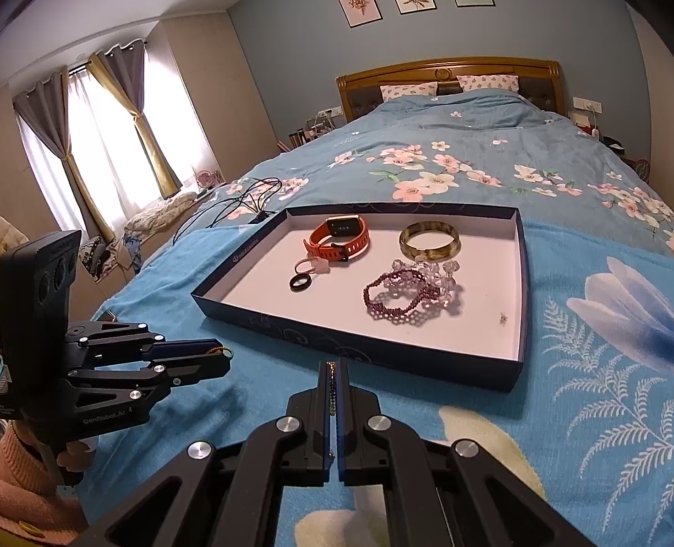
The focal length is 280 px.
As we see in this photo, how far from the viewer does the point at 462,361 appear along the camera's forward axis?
138 millimetres

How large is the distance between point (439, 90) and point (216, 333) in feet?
7.029

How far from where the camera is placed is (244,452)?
0.060 m

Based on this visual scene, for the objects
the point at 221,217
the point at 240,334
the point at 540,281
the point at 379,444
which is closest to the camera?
the point at 379,444

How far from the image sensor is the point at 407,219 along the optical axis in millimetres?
308

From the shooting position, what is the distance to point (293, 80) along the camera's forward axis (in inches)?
88.75

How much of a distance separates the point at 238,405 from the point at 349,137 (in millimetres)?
1437

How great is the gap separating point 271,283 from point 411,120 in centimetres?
125.0

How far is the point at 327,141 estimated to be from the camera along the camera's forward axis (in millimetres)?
1410

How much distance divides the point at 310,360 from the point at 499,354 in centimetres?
13.5

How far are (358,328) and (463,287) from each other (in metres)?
0.094

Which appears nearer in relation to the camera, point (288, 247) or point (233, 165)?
point (288, 247)

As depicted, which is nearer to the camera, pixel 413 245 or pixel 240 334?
pixel 240 334

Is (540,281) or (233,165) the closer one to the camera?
(540,281)

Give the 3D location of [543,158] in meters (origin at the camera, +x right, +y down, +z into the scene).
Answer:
(0.664, -0.392, 0.673)

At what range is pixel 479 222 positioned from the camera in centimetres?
26.4

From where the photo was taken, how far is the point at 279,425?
73mm

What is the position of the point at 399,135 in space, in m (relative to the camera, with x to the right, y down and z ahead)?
(0.226, -0.505, 0.922)

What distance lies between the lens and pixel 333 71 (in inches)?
80.21

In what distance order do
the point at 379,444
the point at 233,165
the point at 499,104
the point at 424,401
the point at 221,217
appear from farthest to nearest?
the point at 233,165 → the point at 499,104 → the point at 221,217 → the point at 424,401 → the point at 379,444

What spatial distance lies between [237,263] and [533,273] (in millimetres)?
313

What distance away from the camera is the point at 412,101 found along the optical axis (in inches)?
63.88

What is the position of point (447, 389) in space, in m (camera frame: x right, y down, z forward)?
(0.068, 0.069, 0.152)
